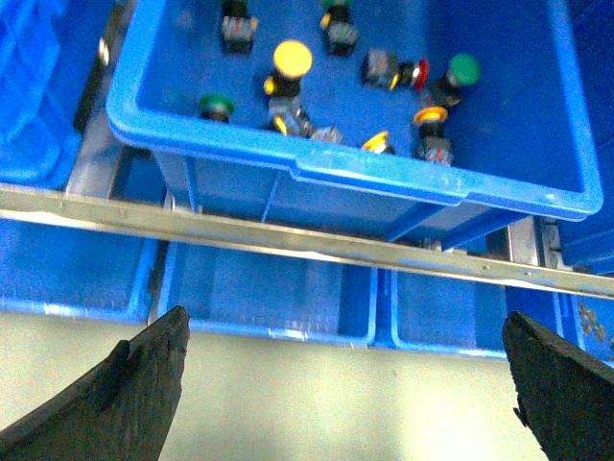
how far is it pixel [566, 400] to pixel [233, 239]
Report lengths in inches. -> 12 inches
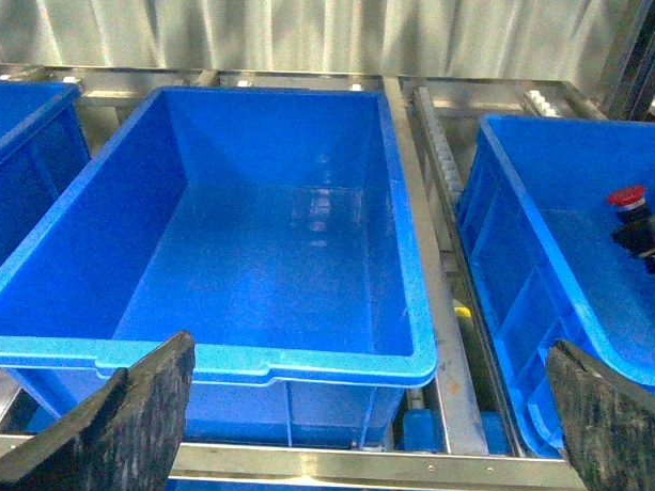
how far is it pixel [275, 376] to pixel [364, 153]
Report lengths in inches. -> 20 inches
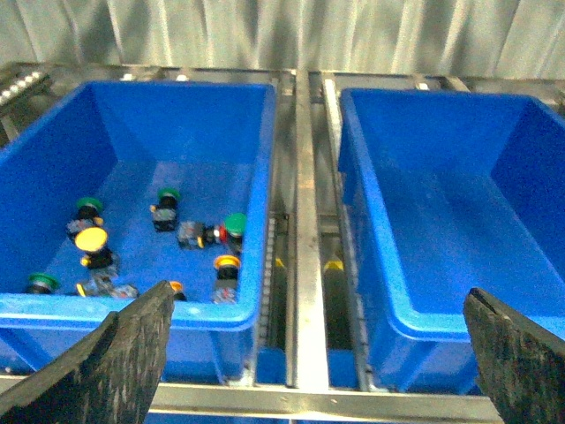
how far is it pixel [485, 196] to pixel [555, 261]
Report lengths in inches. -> 7 inches
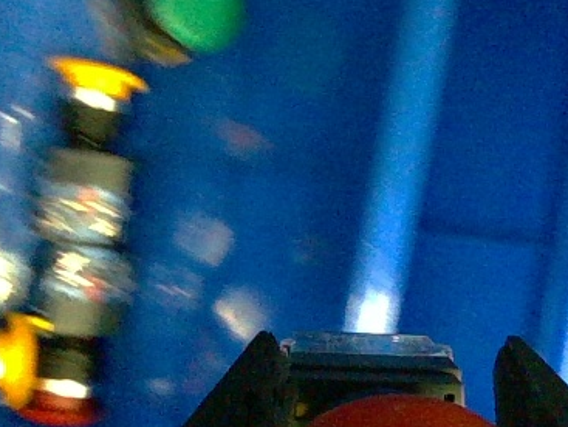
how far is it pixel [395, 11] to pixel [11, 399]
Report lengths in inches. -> 8 inches
